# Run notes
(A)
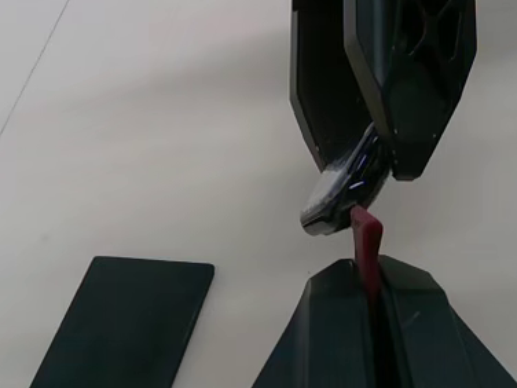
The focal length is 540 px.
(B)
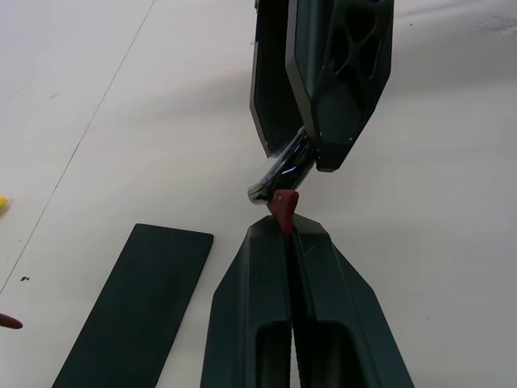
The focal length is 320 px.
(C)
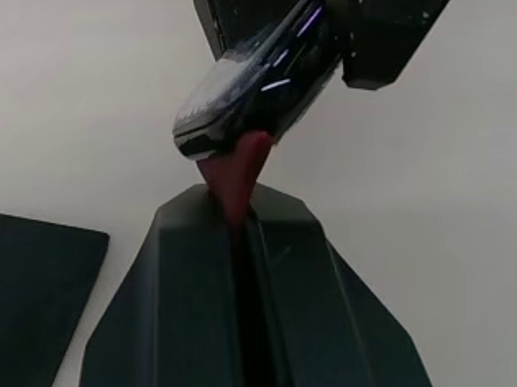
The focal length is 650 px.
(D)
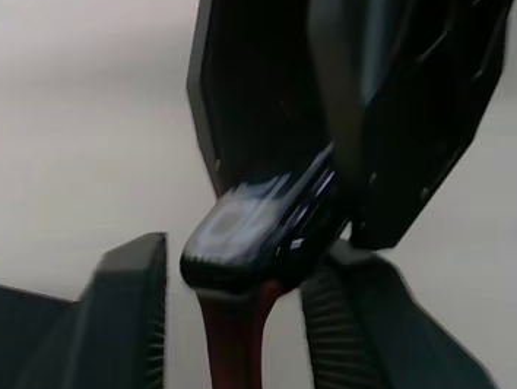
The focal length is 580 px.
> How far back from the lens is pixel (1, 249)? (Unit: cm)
20.4
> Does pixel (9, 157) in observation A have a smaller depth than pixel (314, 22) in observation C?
No
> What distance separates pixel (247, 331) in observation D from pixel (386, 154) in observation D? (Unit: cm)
3.2
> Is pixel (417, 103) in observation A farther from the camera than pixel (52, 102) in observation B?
No
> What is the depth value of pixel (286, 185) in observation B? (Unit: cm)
9.3
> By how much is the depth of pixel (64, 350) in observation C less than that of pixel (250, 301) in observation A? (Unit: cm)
3.0
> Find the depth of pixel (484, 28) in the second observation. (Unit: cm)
21.4
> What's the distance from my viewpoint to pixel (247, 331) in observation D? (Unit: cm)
8.3
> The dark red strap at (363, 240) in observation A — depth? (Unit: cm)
8.0
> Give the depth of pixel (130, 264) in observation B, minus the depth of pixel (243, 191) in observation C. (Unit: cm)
10.8
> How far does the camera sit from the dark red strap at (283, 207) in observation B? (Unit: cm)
8.6
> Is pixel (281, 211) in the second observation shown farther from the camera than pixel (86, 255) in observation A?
No
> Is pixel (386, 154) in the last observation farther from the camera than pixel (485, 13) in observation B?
No
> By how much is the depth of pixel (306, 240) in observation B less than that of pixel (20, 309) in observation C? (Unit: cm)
9.4
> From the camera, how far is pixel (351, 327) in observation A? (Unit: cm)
6.8
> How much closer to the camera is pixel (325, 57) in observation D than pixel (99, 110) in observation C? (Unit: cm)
13.5
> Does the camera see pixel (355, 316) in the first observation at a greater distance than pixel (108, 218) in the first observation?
No
